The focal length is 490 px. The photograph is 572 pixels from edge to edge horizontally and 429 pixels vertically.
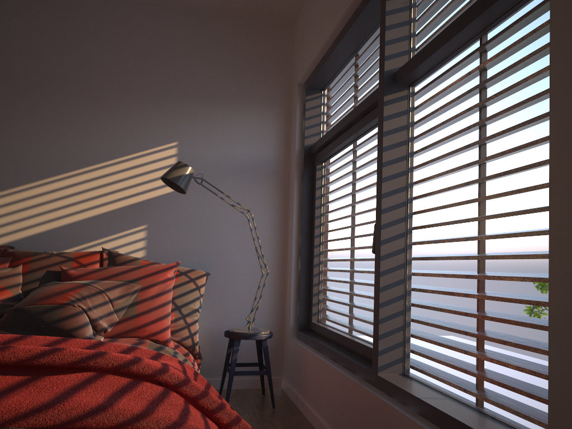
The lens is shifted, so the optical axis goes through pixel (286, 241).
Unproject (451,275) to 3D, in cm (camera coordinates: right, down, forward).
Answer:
(63, 13, 187)

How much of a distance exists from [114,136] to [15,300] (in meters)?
1.40

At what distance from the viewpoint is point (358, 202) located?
9.48ft

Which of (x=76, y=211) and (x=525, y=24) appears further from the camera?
(x=76, y=211)

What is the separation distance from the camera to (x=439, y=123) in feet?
6.59

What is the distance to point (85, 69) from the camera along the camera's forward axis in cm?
365

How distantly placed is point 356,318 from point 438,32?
1.55m

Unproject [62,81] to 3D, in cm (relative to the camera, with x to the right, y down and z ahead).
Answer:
(-163, -117, 360)

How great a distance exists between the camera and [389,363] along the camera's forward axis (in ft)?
7.28

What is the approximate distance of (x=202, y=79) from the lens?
3826 millimetres

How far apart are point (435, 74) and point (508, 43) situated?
465 mm

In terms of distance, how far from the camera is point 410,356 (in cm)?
217

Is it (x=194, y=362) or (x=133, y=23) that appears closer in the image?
(x=194, y=362)

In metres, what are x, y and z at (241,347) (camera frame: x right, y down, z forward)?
(-0.34, 0.81, 3.80)

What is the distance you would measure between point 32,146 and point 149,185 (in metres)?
0.86

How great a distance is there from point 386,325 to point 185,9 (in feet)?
9.70

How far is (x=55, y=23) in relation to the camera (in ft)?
11.8

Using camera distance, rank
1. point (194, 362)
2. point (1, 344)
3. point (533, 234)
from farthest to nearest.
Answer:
point (194, 362) → point (1, 344) → point (533, 234)

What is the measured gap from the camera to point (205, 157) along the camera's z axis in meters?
3.80

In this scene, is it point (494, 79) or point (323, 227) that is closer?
point (494, 79)

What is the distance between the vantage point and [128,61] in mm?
3713

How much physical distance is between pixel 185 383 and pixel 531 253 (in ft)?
3.98

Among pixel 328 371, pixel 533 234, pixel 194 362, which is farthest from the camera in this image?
pixel 194 362
